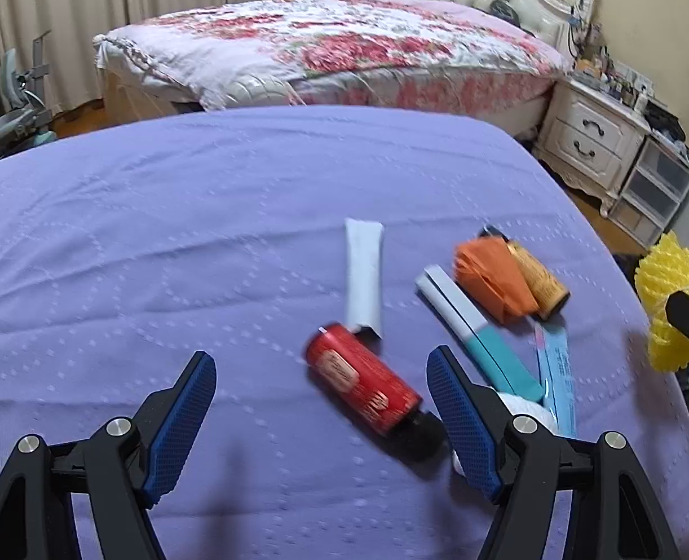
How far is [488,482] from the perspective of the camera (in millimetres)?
64

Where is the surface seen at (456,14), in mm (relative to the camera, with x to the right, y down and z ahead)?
(620, -1378, 1350)

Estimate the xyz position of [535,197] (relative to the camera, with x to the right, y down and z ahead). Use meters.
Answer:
(0.174, -0.073, 0.273)

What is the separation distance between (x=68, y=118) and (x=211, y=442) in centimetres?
289.3

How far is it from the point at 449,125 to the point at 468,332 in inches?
11.03

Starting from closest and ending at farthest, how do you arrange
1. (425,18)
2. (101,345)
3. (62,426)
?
1. (62,426)
2. (101,345)
3. (425,18)

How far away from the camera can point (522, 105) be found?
114.2cm

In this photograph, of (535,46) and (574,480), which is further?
(535,46)

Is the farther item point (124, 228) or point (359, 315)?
point (124, 228)

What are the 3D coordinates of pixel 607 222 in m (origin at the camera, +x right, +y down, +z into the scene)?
(1.383, -0.280, 1.403)

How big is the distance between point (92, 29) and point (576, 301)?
112.85 inches

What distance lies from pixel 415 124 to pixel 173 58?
534mm

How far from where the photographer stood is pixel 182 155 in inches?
10.78

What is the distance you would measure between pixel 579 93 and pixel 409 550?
1.846m

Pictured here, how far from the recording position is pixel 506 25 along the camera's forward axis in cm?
120.7

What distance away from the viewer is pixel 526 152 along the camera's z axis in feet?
1.111

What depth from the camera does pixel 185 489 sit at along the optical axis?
11.4 cm

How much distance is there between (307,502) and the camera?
0.119 meters

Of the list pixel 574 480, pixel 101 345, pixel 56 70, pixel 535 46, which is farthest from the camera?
pixel 56 70

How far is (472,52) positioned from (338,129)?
2.568ft

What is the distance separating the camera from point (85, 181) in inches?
9.61

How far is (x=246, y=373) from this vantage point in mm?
154
